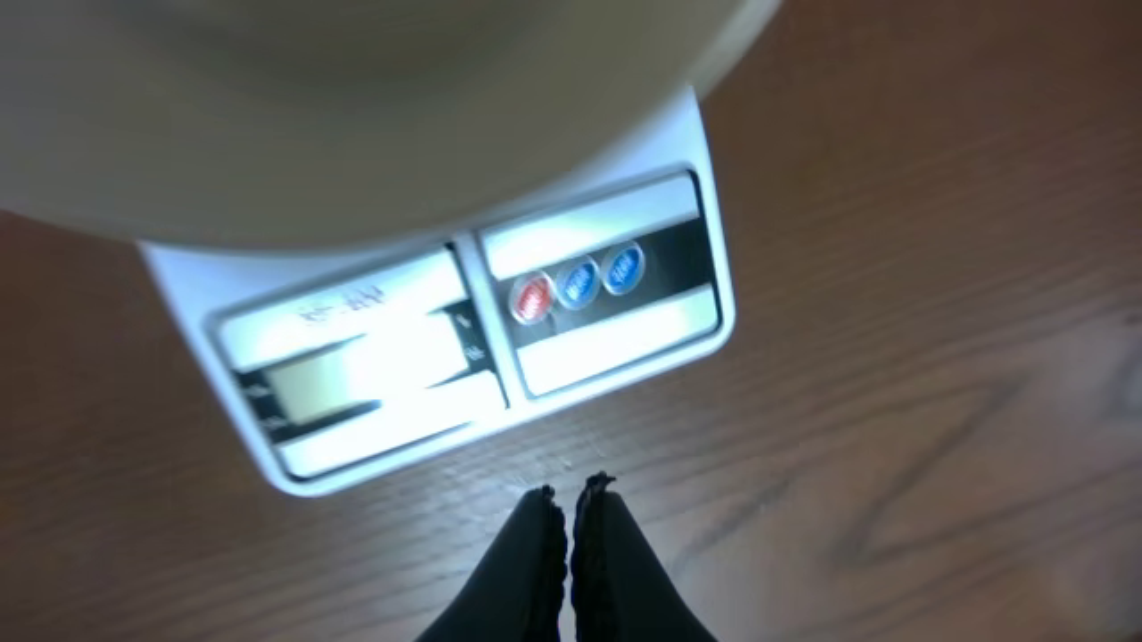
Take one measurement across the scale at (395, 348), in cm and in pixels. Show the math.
Actual size: about 15.0 cm
Edge pixels: (207, 376), (722, 231)
Size in pixels = sqrt((722 - 207)^2 + (376 - 231)^2) = 535 px
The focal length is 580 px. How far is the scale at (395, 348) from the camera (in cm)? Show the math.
Distance = focal length * actual size / size in pixels = 580 * 15.0 / 535 = 16.3 cm
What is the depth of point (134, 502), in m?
0.171
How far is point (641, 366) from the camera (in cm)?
18.4
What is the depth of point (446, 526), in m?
0.194
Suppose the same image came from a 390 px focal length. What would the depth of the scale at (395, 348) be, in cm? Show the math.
Distance = focal length * actual size / size in pixels = 390 * 15.0 / 535 = 10.9 cm
